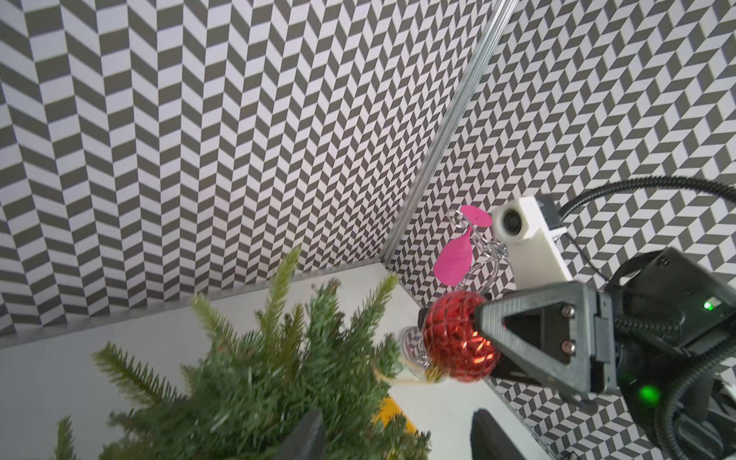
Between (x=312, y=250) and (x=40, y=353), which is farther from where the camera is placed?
(x=312, y=250)

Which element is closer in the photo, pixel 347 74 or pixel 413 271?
pixel 347 74

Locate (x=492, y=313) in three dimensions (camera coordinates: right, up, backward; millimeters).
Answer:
(71, -44, -157)

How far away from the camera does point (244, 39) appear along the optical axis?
15.72 inches

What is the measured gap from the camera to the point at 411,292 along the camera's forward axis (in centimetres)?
89.2

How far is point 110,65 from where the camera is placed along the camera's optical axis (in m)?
0.341

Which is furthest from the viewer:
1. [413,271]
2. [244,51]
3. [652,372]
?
[413,271]

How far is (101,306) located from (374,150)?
569 millimetres

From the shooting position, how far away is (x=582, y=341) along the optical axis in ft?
0.533

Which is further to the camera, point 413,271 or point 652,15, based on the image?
point 413,271

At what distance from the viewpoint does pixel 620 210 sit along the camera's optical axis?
1.760 feet

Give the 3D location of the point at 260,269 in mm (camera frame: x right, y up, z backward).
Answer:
(-241, -88, -654)

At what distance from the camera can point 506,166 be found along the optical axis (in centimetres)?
66.5

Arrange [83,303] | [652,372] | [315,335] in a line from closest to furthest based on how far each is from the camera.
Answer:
1. [315,335]
2. [652,372]
3. [83,303]

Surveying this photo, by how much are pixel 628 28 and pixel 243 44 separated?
628mm

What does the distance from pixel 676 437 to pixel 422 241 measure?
2.187 ft

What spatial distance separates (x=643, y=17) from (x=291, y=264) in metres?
0.690

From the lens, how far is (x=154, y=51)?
0.356 metres

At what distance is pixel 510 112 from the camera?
0.647 m

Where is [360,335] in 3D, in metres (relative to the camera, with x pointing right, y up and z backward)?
(-0.005, -0.070, -0.197)

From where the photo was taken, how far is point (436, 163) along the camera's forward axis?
2.566ft

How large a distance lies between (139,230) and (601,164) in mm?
815

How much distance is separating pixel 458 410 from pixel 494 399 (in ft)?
0.407
